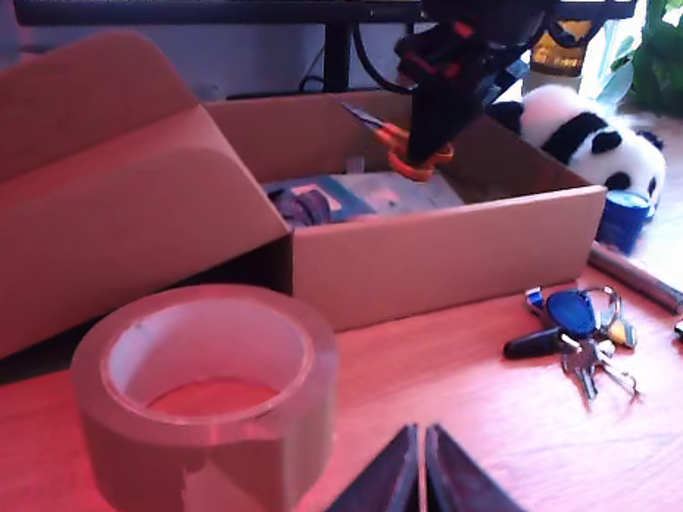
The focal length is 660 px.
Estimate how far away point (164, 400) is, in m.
0.318
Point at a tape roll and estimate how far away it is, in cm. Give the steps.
Position in the image: (206, 477)
Edge pixels: (85, 439), (336, 381)
Size in the image = sqrt((336 - 85)**2 + (439 - 381)**2) = 258 px
Physical size ~ 9.6 cm
Depth = focal length * physical size / size in the image = 660 * 9.6 / 258 = 24.6 cm
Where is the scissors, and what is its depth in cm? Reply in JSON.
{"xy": [386, 131], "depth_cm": 44.8}
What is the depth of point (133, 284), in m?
0.310
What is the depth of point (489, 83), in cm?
37.4
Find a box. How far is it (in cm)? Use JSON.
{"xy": [83, 186], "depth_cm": 27.6}
